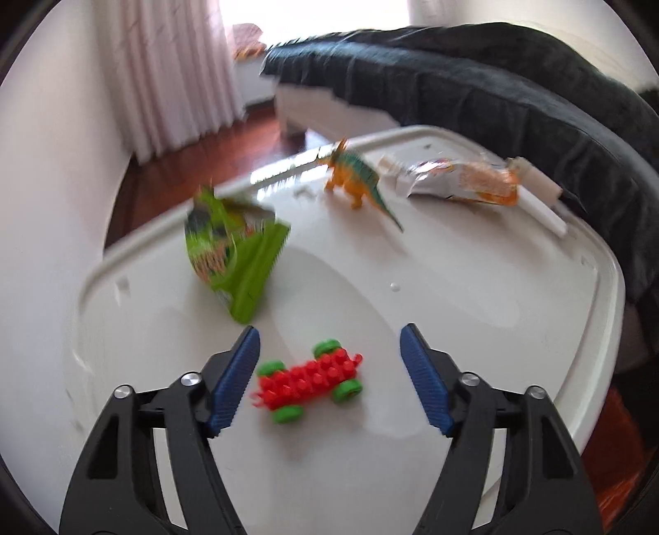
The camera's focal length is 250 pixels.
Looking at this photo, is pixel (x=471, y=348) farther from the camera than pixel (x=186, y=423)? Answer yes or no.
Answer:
yes
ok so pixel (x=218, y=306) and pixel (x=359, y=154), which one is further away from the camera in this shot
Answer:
It would be pixel (x=359, y=154).
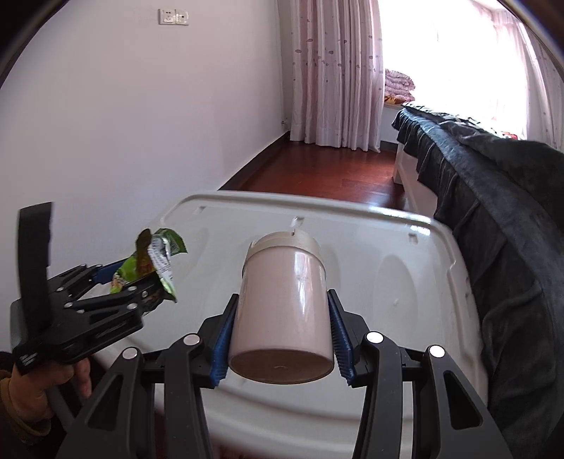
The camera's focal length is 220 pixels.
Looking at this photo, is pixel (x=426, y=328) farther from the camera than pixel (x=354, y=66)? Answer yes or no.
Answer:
no
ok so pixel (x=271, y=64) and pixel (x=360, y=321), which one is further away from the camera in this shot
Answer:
It would be pixel (x=271, y=64).
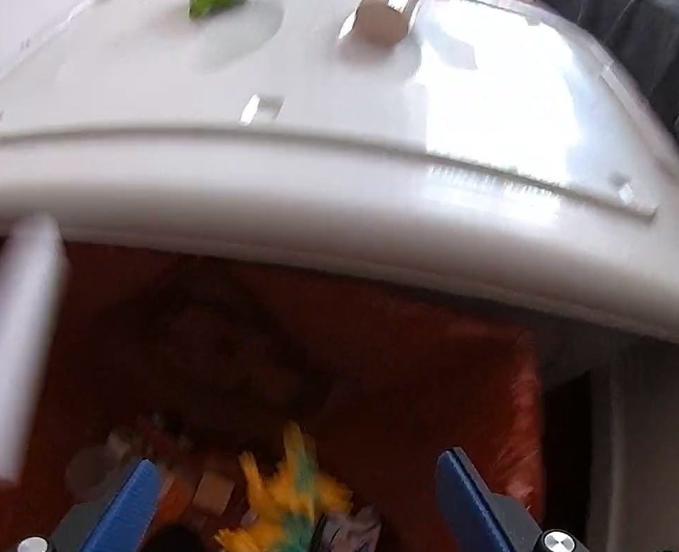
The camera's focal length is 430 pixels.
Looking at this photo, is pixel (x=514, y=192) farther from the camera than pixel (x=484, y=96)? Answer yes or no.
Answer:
no
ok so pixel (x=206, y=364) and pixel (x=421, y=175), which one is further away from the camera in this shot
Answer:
It would be pixel (x=206, y=364).
